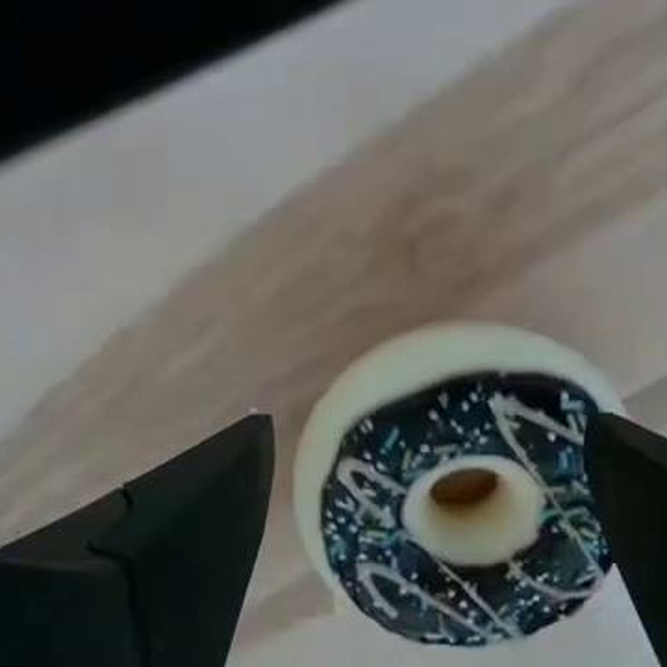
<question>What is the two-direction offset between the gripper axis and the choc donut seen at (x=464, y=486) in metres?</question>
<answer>0.009 m to the right; 0.026 m down.</answer>
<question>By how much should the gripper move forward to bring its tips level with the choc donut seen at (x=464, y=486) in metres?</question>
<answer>About 0.025 m.</answer>
